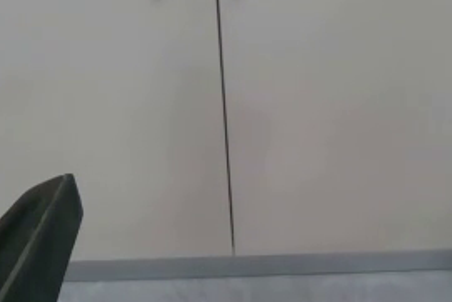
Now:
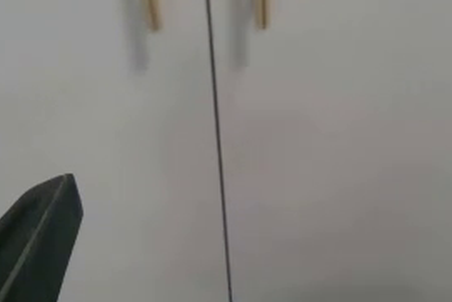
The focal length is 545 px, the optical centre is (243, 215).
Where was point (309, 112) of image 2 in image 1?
[294, 34]
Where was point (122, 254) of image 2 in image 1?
[140, 165]
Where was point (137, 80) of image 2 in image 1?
[157, 5]
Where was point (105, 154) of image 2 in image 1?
[130, 71]
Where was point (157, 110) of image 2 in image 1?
[172, 32]
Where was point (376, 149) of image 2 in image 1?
[349, 67]
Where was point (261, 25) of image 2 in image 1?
out of view
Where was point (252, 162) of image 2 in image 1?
[249, 79]
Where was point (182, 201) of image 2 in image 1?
[191, 114]
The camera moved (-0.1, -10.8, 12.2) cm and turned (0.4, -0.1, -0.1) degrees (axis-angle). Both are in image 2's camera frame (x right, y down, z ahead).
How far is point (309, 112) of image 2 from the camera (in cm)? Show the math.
In image 1: (294, 34)
Lens distortion: small
With the camera's turn undone = (294, 34) rotated by (-0.4, 0.1, 0.1) degrees = (295, 38)
Disparity in y = 38 - 112 = -74 px
Pixels from centre = 38 - 215 = -177 px
Depth = (focal length · move down - pixels from centre · move ahead) / disparity = (545 · (-10.8) - (-177) · 12.2) / (-74) = (-5886 - (-2159.4)) / (-74) = -3726.6 / (-74) = 50.4 cm
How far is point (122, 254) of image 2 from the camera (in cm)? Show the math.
In image 1: (140, 165)
Lens distortion: small
With the camera's turn undone = (140, 165) rotated by (-0.4, 0.1, 0.1) degrees = (141, 169)
Disparity in y = 169 - 254 = -85 px
Pixels from centre = 169 - 215 = -46 px
Depth = (focal length · move down - pixels from centre · move ahead) / disparity = (545 · (-10.8) - (-46) · 12.2) / (-85) = (-5886 - (-561.2)) / (-85) = -5324.8 / (-85) = 62.6 cm
